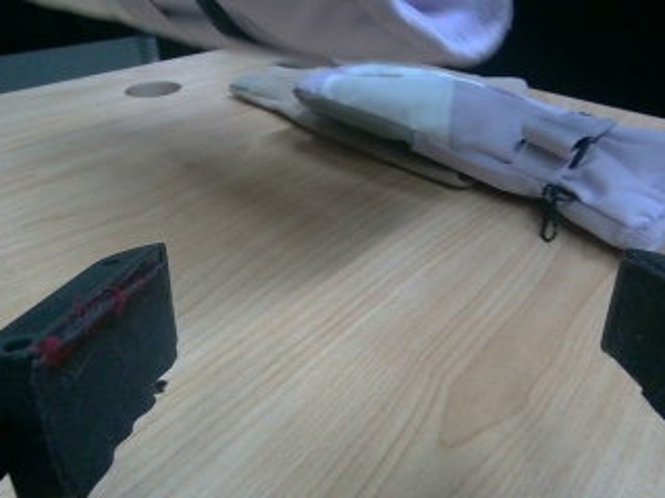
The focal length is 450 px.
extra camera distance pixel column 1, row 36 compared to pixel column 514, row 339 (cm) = 105.1
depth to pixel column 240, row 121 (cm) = 35.8
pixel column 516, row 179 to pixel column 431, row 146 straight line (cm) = 5.2
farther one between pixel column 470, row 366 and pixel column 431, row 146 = pixel column 431, row 146
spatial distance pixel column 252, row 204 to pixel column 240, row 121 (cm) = 13.1
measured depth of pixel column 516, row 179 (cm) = 23.8
